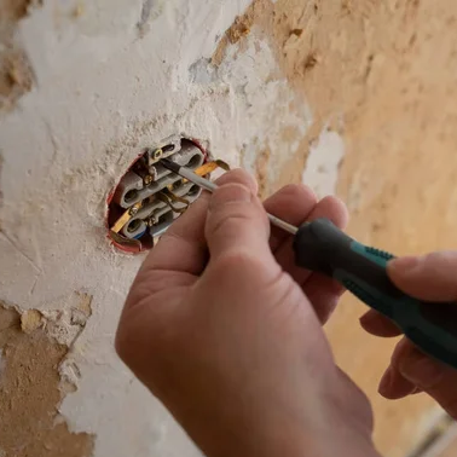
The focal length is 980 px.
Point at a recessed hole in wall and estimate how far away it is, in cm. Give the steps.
Location: (154, 194)
Endpoints: (113, 242), (198, 143)
Size in pixels = √((198 - 113)² + (242 - 143)²) = 130 px
Real size ≈ 6.8 cm
Distance from the camera = focal length · real size / size in pixels = 980 · 6.8 / 130 = 51.3 cm
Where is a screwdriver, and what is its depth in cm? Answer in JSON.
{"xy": [379, 294], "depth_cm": 43.3}
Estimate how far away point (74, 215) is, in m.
0.473
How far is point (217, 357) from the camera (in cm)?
41.3
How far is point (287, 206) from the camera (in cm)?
50.2
